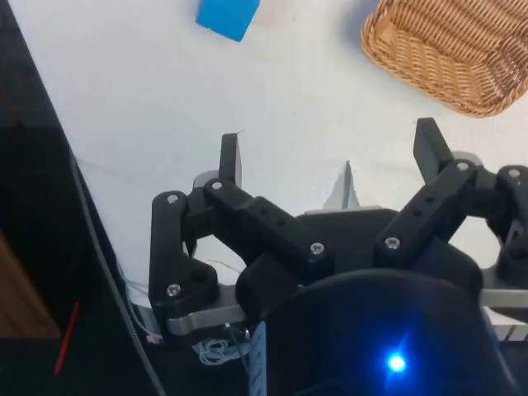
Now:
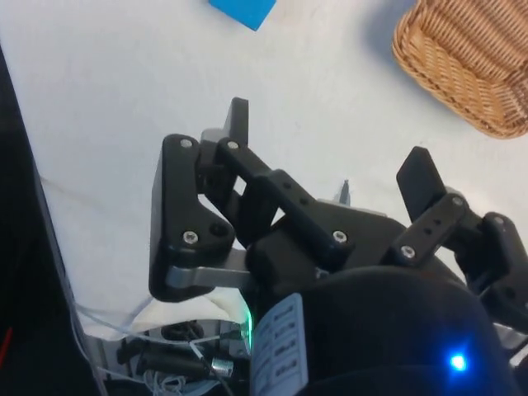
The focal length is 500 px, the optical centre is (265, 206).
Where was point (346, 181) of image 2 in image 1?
[347, 162]
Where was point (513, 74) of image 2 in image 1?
[491, 55]
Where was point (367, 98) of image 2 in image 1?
[356, 87]
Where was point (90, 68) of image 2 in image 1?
[110, 81]
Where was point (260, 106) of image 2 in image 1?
[258, 102]
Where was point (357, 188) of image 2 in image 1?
[359, 168]
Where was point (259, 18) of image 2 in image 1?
[242, 30]
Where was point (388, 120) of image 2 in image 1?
[379, 105]
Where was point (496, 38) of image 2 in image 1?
[468, 24]
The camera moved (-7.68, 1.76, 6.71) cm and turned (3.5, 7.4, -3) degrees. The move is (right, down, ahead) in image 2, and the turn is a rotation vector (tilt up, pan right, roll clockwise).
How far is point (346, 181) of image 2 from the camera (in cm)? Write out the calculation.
Same point in image 1: (347, 162)
Lens distortion: small
Corrected for the turn = (347, 162) rotated by (-3.5, -7.4, 3) degrees = (283, 196)
Parallax in x = 283 - 346 = -63 px
Pixels from centre = 283 - 265 = 18 px
Depth = (focal length * move right - pixels from centre * move ahead) / parallax = (500 * (-7.68) - 18 * 6.71) / (-63) = (-3840 - 120.78) / (-63) = -3960.78 / (-63) = 62.9 cm
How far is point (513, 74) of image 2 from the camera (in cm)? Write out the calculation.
Same point in image 1: (491, 55)
Lens distortion: small
Corrected for the turn = (491, 55) rotated by (-3.5, -7.4, 3) degrees = (421, 104)
Parallax in x = 421 - 513 = -92 px
Pixels from centre = 421 - 265 = 156 px
Depth = (focal length * move right - pixels from centre * move ahead) / parallax = (500 * (-7.68) - 156 * 6.71) / (-92) = (-3840 - 1046.76) / (-92) = -4886.76 / (-92) = 53.1 cm
